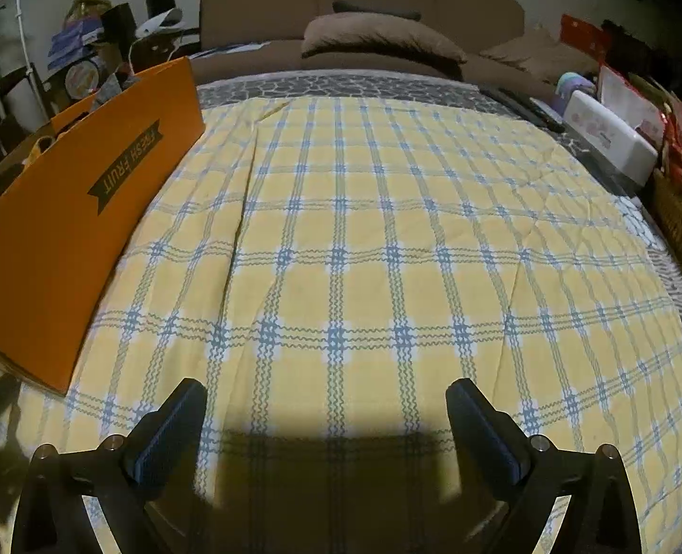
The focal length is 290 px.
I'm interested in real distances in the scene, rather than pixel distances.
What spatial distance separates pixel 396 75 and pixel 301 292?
1.670 ft

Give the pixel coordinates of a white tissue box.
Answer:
(613, 138)

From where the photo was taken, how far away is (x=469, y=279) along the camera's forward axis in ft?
0.471

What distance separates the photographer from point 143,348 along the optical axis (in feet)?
0.359

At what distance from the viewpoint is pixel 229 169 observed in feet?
0.677

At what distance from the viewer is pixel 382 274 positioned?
0.144 metres

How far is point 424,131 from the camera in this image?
265 mm

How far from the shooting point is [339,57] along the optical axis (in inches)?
29.30

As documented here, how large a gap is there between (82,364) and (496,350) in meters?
0.206

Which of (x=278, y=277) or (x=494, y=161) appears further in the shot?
(x=494, y=161)

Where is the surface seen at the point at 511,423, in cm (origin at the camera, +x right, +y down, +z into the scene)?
(5.2, 4.3, 6.9)

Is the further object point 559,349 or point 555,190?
point 555,190

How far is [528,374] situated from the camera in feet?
0.362

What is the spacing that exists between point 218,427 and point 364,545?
0.232 ft

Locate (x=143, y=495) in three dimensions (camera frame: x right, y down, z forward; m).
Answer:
(-0.051, 0.056, 0.046)

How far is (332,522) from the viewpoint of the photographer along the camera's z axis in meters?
0.075

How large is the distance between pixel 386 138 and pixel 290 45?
880 mm

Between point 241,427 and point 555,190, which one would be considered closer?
point 241,427

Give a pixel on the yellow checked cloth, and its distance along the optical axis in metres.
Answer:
(381,247), 0.156 metres
